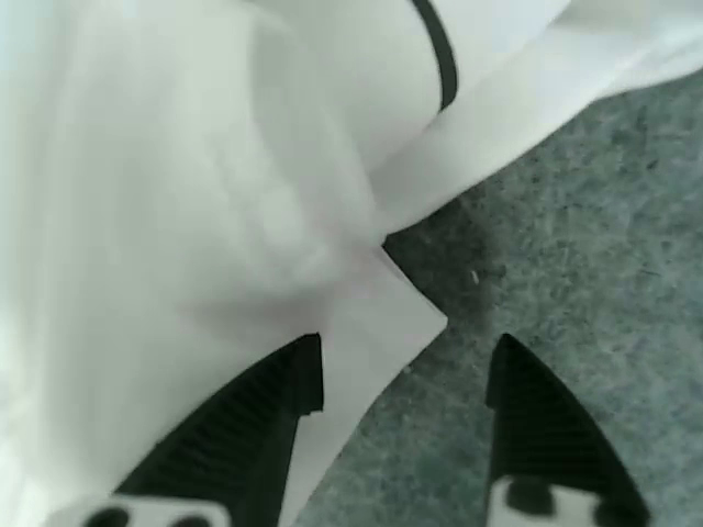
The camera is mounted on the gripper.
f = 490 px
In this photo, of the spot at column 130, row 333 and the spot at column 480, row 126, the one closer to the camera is the spot at column 480, row 126.
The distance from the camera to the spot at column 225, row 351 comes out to 15.2 cm.
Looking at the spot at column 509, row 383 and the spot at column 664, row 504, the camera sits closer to the spot at column 509, row 383.
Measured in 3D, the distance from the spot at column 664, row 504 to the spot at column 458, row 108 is 13.1 cm.
